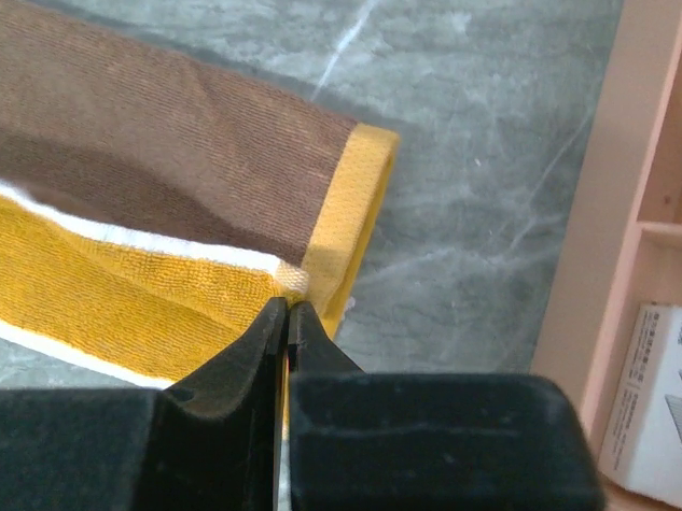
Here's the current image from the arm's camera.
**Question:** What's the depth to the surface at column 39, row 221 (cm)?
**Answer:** approx. 17.4 centimetres

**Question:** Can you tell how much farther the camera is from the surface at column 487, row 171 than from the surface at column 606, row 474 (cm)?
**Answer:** approx. 4.1 centimetres

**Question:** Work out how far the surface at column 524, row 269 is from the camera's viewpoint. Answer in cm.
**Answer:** approx. 18.2 centimetres

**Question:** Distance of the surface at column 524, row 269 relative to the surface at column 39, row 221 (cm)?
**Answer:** approx. 18.8 centimetres

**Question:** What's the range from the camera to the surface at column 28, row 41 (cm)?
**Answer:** approx. 18.5 centimetres

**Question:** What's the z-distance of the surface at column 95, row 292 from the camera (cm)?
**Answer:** approx. 17.4 centimetres

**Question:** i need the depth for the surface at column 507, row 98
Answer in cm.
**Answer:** approx. 18.5 centimetres

